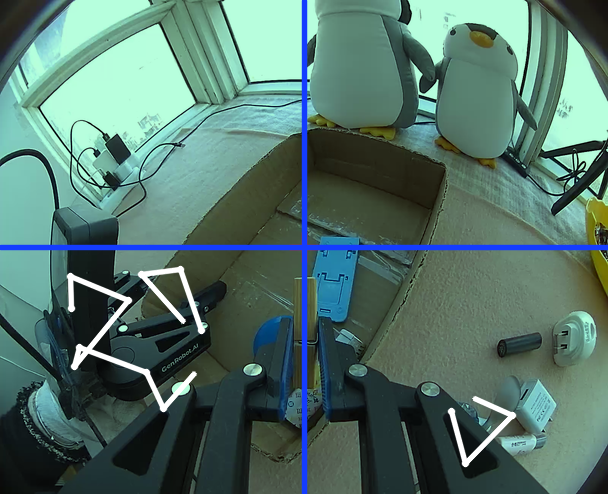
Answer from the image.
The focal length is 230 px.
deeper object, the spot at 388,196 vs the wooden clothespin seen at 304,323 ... the spot at 388,196
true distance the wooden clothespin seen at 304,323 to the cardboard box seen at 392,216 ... 16.3 centimeters
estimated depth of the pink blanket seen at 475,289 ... 18.0 centimeters
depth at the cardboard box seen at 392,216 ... 22.6 centimeters
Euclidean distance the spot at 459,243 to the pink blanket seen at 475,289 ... 5.2 centimeters
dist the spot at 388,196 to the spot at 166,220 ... 30.7 centimeters
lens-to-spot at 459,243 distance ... 20.4 centimeters
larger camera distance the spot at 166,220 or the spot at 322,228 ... the spot at 166,220
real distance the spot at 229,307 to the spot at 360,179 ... 19.9 centimeters
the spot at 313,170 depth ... 28.0 centimeters
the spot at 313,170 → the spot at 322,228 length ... 9.6 centimeters
